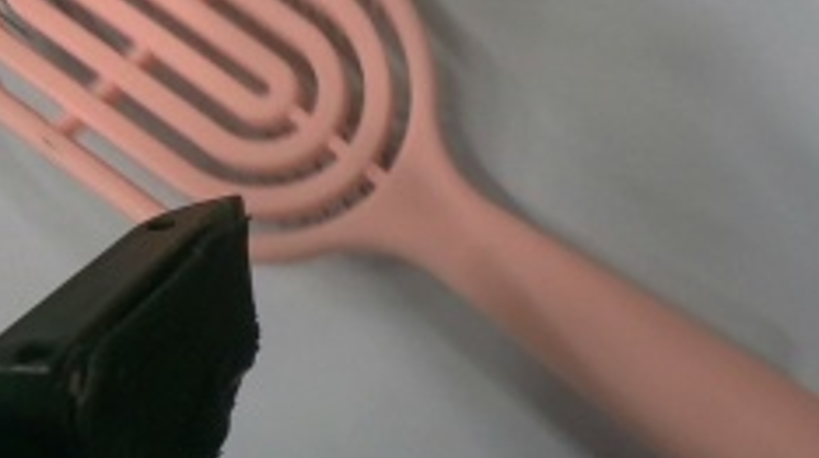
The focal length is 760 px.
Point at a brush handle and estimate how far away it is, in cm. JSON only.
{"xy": [764, 445], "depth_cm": 14.4}
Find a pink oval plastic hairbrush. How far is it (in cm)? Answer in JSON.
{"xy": [152, 12], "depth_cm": 16.0}
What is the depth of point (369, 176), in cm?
16.0
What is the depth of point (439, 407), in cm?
17.4
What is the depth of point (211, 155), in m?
0.153
